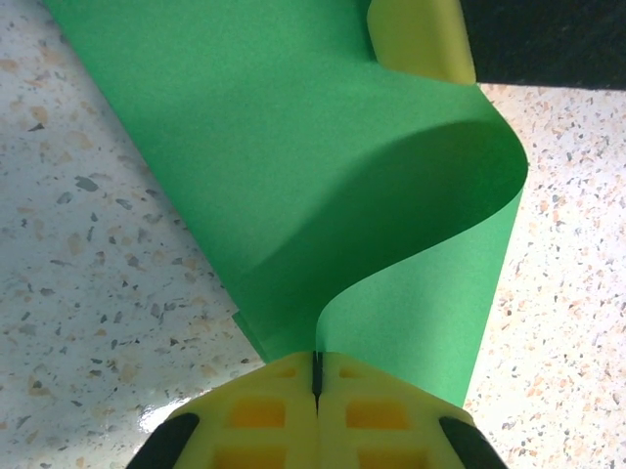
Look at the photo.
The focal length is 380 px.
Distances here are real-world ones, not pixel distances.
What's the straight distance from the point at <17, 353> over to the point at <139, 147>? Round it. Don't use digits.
two inches
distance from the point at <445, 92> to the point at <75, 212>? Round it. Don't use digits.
four inches
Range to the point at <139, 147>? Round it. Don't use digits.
four inches
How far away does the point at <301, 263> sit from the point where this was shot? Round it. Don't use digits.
four inches
